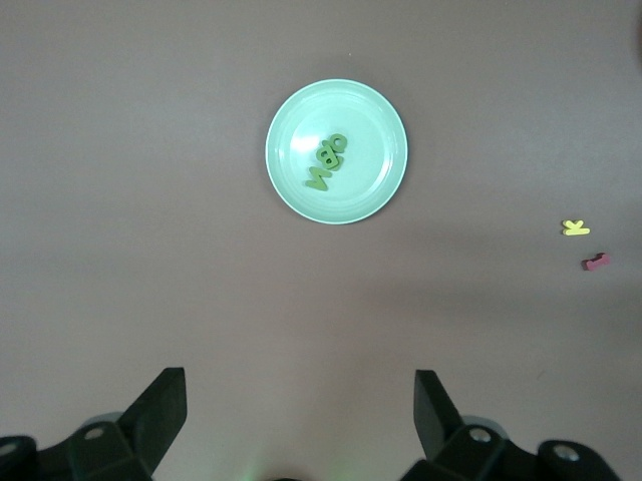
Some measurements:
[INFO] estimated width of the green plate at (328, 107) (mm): 198
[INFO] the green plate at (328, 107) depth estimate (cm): 55.3
